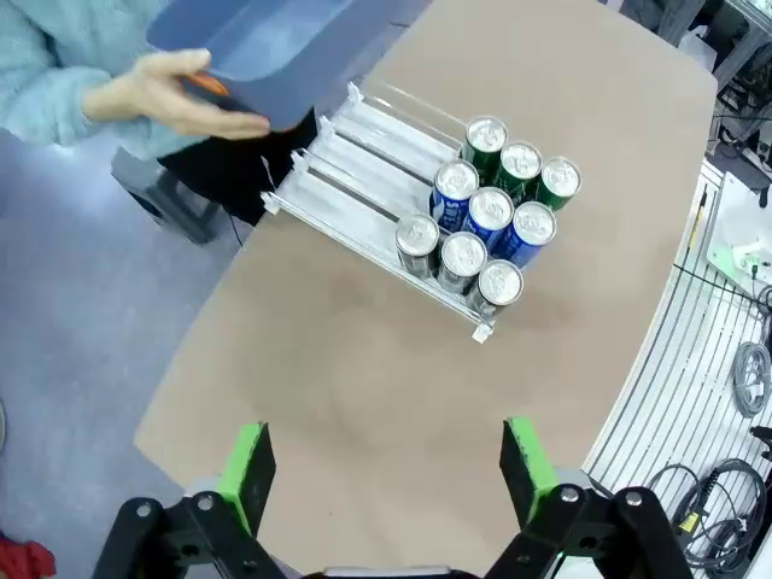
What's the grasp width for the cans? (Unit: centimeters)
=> roughly 4.6 cm
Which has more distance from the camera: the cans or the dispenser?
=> the dispenser
